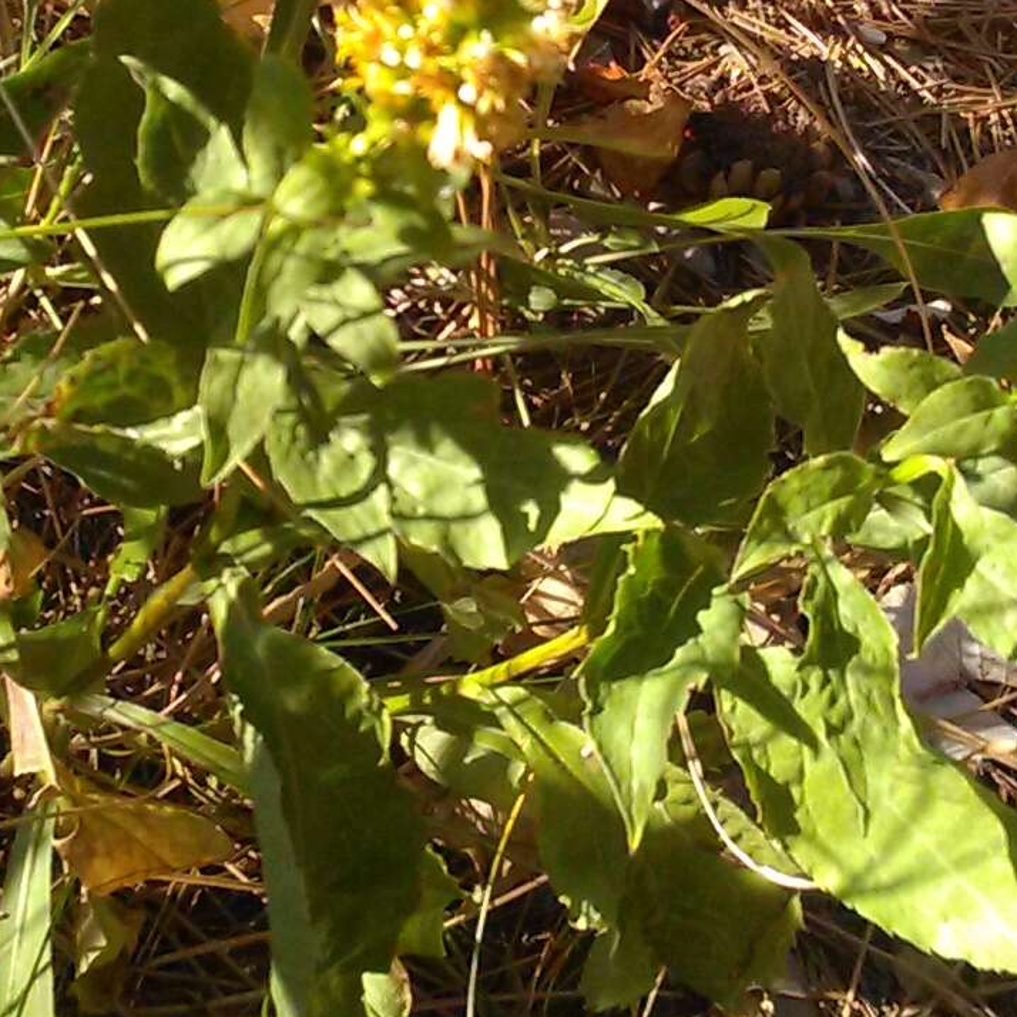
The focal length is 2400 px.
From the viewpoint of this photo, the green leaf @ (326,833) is 53.7 cm away.
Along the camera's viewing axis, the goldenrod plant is 51.4 cm out.
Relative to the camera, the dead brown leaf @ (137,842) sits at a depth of 58.9 cm.
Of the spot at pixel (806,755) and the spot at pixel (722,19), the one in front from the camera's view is the spot at pixel (806,755).
